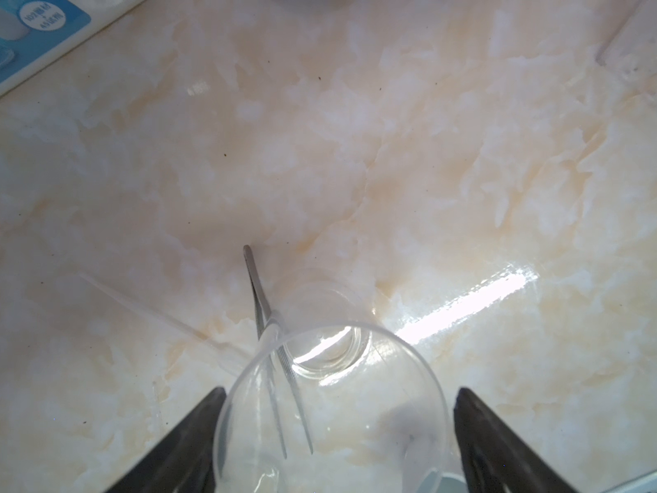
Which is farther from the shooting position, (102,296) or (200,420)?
(102,296)

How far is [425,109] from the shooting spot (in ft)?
0.541

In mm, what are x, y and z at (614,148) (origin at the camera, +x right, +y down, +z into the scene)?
(170, -54, 157)

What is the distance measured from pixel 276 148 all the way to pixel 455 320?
155 millimetres

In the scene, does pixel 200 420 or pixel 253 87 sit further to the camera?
pixel 253 87

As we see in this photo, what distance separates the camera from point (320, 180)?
0.175 meters

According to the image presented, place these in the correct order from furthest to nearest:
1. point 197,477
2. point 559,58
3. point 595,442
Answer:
point 595,442 > point 559,58 > point 197,477

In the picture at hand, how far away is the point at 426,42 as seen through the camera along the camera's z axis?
0.528ft

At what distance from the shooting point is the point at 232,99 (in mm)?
175

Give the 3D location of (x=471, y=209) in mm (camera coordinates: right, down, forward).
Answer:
(89, -21, 169)

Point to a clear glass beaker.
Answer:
(335, 409)

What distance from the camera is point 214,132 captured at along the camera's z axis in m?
0.178

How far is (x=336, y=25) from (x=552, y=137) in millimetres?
144

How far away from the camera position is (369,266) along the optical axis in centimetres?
17.8

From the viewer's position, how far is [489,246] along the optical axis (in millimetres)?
170

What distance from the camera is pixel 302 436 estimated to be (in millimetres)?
193

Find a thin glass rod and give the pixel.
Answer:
[142,310]

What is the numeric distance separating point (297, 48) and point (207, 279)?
14.8cm

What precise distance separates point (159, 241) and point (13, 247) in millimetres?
106
